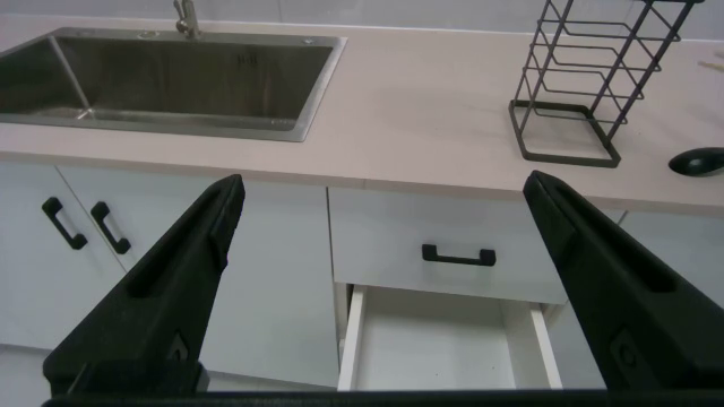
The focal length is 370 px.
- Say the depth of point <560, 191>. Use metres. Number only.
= 0.115
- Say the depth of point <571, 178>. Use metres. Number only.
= 0.451
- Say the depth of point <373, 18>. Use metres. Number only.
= 0.884
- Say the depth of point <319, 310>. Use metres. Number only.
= 0.663
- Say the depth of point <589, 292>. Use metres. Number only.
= 0.096
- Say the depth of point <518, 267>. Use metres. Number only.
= 0.542
